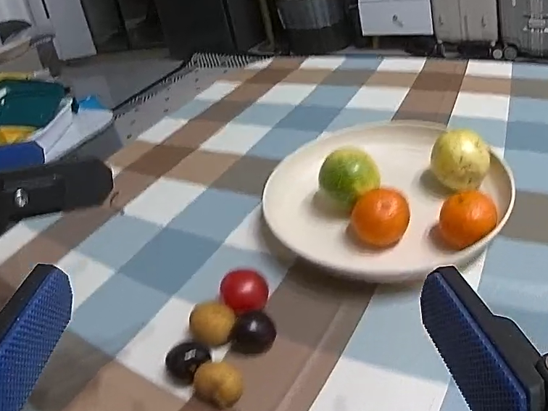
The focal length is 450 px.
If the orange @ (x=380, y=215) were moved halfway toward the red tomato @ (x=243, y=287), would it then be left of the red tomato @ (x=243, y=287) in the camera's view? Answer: no
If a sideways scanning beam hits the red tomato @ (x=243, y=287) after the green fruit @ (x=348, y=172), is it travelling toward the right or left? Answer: left
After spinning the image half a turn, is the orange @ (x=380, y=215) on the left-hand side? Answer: yes
